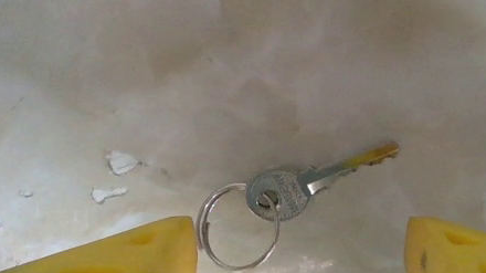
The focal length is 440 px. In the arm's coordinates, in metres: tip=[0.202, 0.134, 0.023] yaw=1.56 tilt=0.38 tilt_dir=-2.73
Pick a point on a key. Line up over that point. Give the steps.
Key: at (304, 188)
Going straight down, the gripper lands at: (312, 206)
Gap right in the picture ~ -0.002 m
Gap up in the picture ~ 0.005 m
Picture right, in the arm's axes = (cos(yaw), sin(yaw)) = (cos(1.56), sin(1.56)) = (0.011, 1.000)
Picture up, in the arm's axes = (-sin(yaw), cos(yaw)) = (-1.000, 0.011)
Move = gap right * picture right + gap up * picture up = -0.002 * (0.011, 1.000) + 0.005 * (-1.000, 0.011) = (-0.005, -0.002) m
Target = tip + move = (0.202, 0.134) + (-0.005, -0.002) = (0.197, 0.132) m
Distance to move = sqrt((-0.005)**2 + (-0.002)**2) = 0.005 m
Lined up before the move (within 0.02 m)? 0.005 < 0.02, so yes
